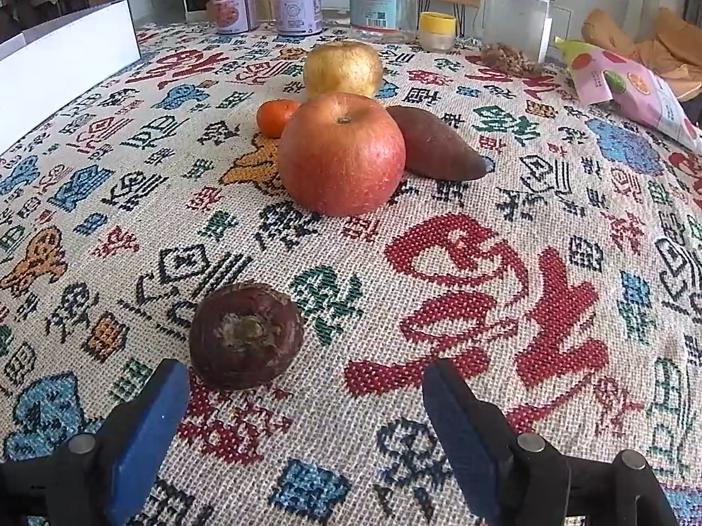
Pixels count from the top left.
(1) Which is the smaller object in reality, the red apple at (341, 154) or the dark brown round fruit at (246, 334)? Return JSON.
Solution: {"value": "dark brown round fruit"}
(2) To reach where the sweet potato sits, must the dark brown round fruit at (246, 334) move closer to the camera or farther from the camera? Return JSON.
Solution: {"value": "farther"}
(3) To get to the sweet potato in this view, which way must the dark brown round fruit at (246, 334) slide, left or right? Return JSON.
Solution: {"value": "right"}
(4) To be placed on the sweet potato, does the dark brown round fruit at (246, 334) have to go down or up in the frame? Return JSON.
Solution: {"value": "up"}
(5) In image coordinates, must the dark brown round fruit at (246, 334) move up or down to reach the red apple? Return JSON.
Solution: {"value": "up"}
